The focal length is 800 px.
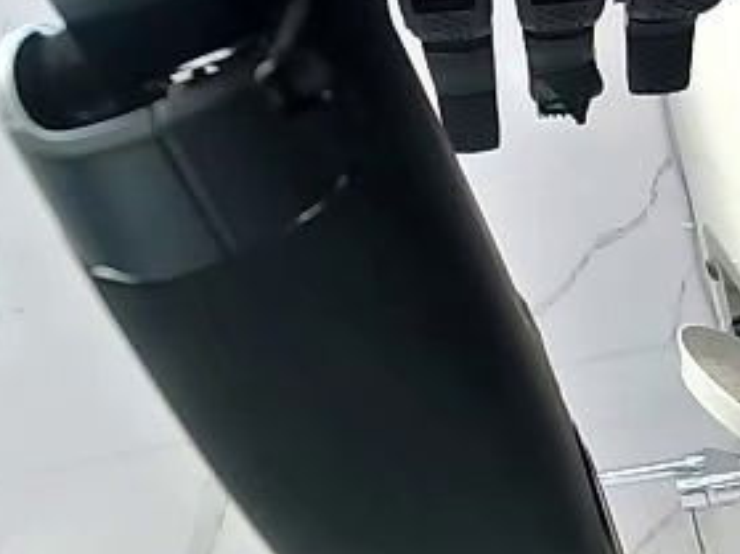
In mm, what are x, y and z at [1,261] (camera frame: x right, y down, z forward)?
(-475, -26, 1092)

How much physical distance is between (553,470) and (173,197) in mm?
48

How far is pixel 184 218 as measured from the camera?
0.211 ft

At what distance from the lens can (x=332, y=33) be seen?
0.06 metres

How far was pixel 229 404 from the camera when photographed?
0.243 feet

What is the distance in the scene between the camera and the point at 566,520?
8.9 cm

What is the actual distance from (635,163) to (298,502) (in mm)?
910

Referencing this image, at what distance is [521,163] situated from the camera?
94.6cm

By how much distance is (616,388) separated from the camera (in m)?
1.01

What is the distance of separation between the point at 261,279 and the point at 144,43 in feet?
0.07

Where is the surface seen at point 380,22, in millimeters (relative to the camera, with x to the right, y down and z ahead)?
(1, -22, 66)

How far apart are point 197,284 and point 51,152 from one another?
15 mm

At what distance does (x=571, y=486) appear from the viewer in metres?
0.09

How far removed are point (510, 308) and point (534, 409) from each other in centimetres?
1.1

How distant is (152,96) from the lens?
6.2 centimetres

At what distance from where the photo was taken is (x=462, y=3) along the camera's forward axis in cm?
13.2

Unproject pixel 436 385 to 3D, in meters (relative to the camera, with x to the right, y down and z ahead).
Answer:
(0.006, 0.010, 0.073)
